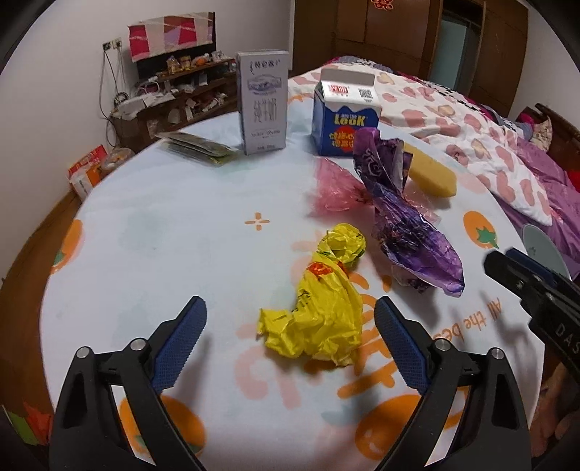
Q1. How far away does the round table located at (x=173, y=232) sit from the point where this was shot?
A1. 18.2 cm

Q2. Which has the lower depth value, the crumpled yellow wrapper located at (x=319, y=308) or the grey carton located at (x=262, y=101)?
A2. The crumpled yellow wrapper

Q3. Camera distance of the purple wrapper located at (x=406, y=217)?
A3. 14.4 cm

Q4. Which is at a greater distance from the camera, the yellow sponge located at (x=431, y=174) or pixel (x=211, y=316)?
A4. The yellow sponge located at (x=431, y=174)

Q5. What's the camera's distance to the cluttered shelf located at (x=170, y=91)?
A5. 124.0 cm

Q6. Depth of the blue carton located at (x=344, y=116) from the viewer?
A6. 23.0 cm

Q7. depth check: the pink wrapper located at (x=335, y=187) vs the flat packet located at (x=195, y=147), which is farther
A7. The flat packet

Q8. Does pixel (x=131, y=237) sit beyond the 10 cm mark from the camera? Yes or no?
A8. Yes

